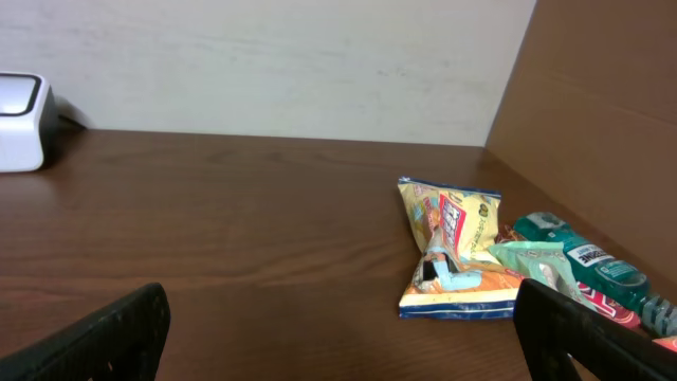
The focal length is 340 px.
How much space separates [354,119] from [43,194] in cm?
45.4

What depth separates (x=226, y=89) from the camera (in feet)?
1.76

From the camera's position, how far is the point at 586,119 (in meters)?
0.52

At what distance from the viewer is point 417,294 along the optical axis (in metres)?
0.30

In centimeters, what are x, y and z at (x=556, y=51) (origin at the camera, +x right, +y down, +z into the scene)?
(37.0, -23.0, 56.8)

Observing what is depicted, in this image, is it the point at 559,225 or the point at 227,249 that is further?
the point at 559,225

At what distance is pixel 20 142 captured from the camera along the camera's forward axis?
0.38 metres

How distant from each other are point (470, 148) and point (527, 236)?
0.31 m

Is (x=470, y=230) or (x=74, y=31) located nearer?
(x=470, y=230)

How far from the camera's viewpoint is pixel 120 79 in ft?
1.63

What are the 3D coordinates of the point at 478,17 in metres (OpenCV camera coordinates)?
(0.248, -0.297, 0.590)

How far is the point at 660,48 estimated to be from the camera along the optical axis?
0.43m

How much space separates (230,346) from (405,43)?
1.726 ft

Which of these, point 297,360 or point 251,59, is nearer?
point 297,360

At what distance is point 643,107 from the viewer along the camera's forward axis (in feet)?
1.48

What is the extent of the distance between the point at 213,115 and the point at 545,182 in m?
0.57

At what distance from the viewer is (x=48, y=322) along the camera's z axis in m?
0.25
